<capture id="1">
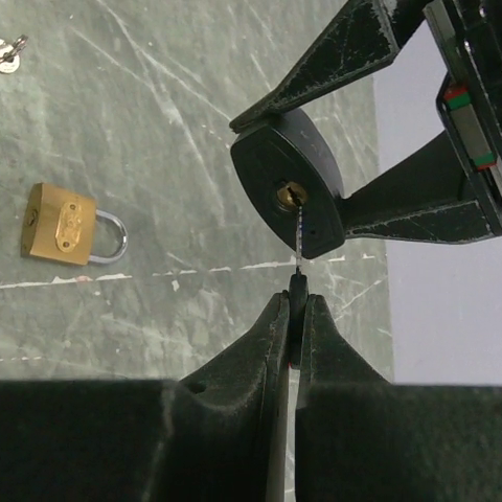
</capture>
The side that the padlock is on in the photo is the left.
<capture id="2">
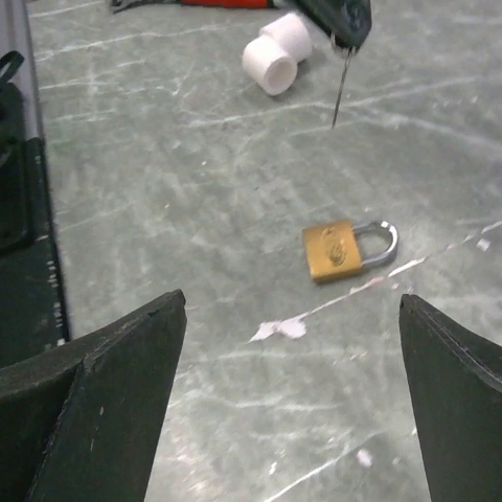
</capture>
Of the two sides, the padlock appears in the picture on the right.
